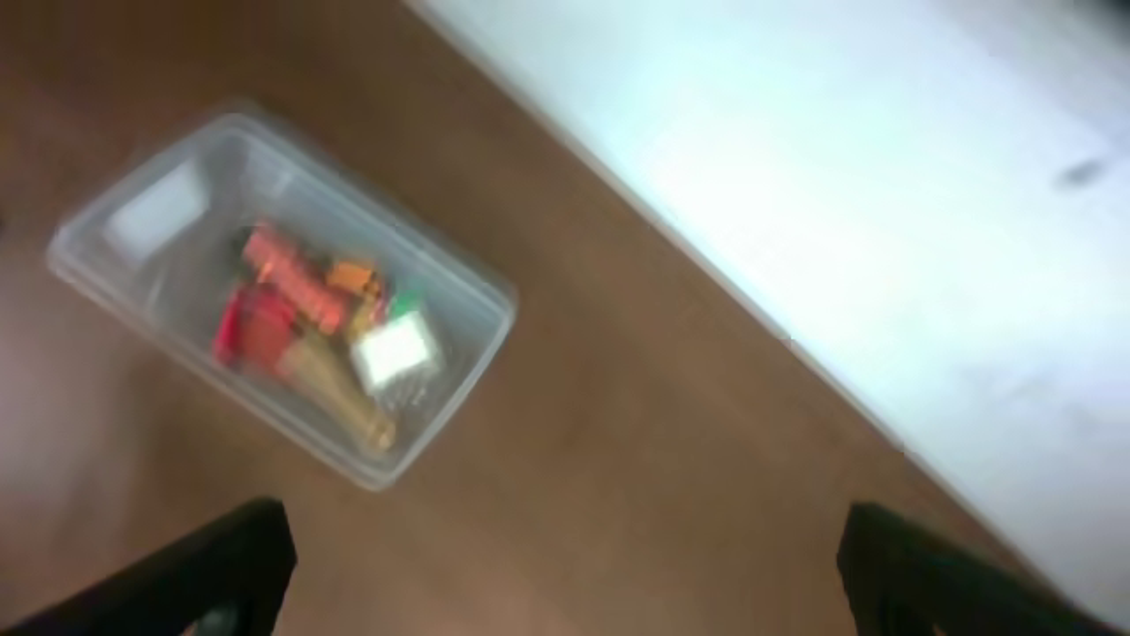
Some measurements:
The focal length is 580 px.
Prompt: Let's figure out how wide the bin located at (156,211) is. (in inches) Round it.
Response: About 8 in.

